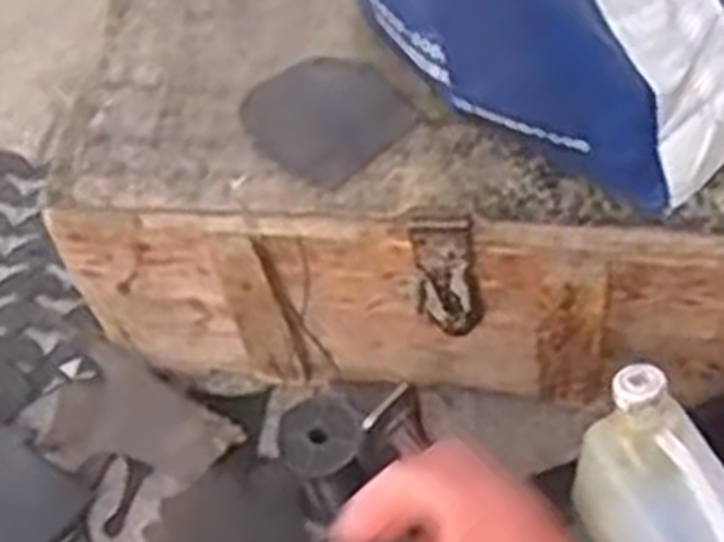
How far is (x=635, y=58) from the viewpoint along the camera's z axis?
1.885 ft

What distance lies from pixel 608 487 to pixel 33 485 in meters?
0.406

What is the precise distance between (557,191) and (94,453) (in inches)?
15.54

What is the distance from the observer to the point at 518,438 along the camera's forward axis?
816mm

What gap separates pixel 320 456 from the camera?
72.4 centimetres

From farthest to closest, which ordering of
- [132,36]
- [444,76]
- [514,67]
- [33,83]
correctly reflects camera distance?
[33,83]
[132,36]
[444,76]
[514,67]

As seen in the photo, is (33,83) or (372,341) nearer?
(372,341)

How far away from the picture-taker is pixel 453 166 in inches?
26.49

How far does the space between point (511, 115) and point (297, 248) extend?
16.1cm

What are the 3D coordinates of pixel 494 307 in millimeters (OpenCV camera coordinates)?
(87, 24, 739)

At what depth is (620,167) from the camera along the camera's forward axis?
0.618 metres

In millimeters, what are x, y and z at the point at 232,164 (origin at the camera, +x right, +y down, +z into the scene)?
(-77, -64, 688)

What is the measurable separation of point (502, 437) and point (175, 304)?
0.825 ft

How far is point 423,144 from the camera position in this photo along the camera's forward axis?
26.95 inches

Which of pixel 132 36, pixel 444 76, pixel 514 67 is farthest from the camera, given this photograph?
pixel 132 36

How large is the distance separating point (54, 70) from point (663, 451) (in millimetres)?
663

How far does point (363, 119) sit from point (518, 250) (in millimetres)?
127

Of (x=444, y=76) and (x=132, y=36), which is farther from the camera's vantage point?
(x=132, y=36)

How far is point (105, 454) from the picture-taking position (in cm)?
82.2

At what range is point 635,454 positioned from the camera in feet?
2.066

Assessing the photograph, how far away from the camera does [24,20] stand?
1.098 m

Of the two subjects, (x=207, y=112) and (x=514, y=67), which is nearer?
(x=514, y=67)

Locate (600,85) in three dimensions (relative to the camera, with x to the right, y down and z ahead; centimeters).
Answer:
(12.1, -9.4, 57.4)
